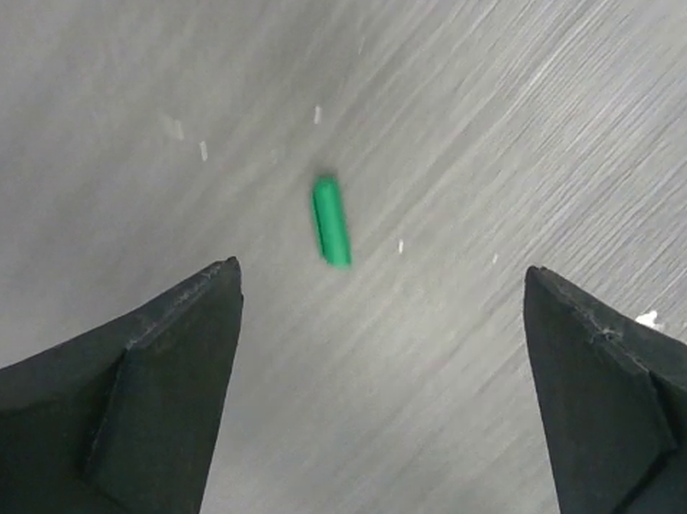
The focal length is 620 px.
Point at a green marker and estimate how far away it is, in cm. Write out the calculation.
Position in the image: (326, 195)
Opposite edges: (323, 176), (338, 267)
Apparent span = √((338 - 323)² + (267 - 176)²) = 92 px
Real span ≈ 4.5 cm
Depth = focal length · real span / apparent span = 620 · 4.5 / 92 = 30.3 cm
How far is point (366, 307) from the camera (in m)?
0.314
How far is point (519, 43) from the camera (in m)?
0.281
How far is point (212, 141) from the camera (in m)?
0.296
